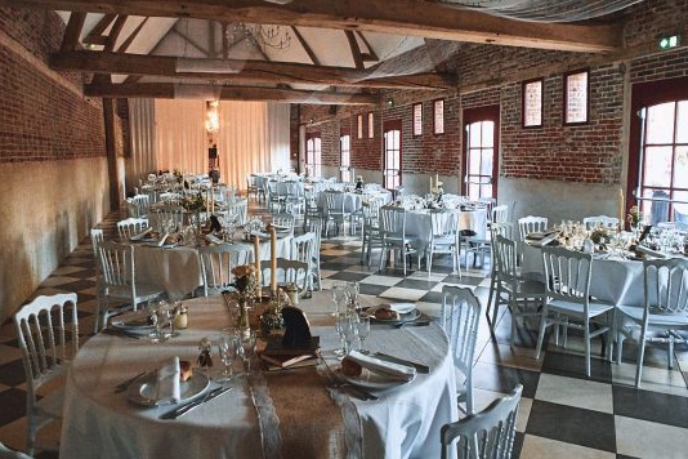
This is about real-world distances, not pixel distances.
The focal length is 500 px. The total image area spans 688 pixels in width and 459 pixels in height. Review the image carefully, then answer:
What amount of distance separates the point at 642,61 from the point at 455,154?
397 centimetres

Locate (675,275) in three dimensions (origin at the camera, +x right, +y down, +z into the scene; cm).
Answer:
(227, 30, 347)

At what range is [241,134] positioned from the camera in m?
17.2

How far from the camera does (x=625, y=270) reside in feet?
11.7

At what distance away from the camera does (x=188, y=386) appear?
1.70 metres

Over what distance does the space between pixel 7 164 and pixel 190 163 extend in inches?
475

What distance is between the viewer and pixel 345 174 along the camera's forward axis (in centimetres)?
1478

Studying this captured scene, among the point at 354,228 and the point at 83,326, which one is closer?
the point at 83,326

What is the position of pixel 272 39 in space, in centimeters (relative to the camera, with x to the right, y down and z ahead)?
(-194, -517, 1332)

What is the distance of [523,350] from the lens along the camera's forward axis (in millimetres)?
4007

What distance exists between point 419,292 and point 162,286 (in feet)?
8.83

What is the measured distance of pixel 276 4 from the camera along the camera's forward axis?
192 inches

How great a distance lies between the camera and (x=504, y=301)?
168 inches

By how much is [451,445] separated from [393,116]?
10832mm

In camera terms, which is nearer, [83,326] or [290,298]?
[290,298]

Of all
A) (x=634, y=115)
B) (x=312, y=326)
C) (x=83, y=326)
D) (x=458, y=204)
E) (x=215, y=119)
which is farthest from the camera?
(x=215, y=119)

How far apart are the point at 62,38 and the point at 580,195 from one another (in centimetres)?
800

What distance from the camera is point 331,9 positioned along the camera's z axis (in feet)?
15.9

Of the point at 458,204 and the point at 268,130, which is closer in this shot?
the point at 458,204

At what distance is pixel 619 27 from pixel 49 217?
729 centimetres

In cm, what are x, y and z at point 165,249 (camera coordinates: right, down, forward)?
(-147, 15, 414)

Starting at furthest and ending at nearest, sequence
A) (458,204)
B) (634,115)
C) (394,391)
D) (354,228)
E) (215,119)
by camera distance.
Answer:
(215,119) → (354,228) → (458,204) → (634,115) → (394,391)

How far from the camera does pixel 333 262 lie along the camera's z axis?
7.05 metres
